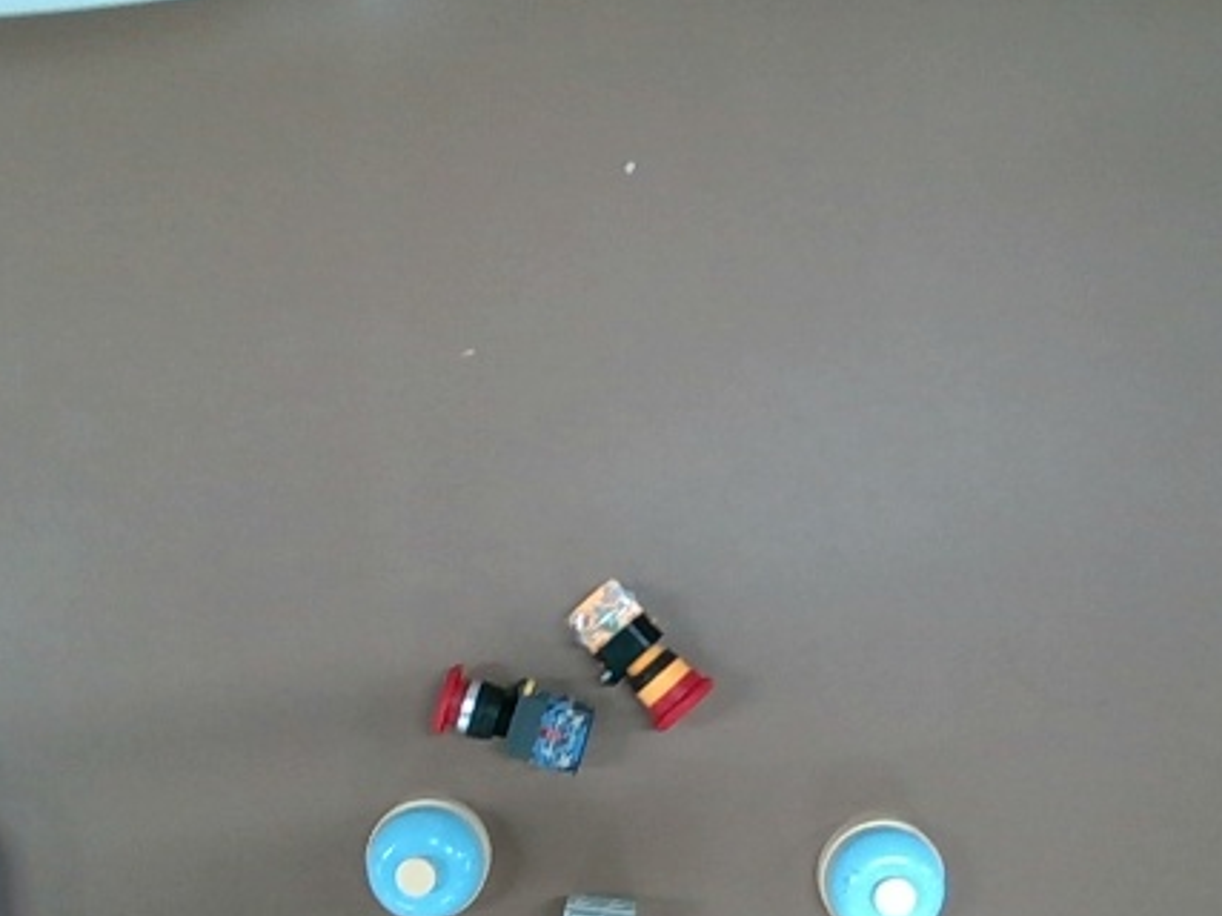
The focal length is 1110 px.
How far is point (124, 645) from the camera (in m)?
0.588
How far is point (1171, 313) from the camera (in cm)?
57.3
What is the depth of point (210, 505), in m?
0.585
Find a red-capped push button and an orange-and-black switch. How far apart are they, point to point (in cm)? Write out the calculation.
Red-capped push button: pixel (507, 717), depth ≈ 56.0 cm
Orange-and-black switch: pixel (633, 651), depth ≈ 55.6 cm
Difference in the image plane ≈ 7.2 cm
Depth difference = 56.0 - 55.6 = 0.4 cm
Straight-line distance = sqrt(difference in the image plane^2 + depth difference^2) = sqrt(7.2^2 + 0.4^2) = 7.2 cm
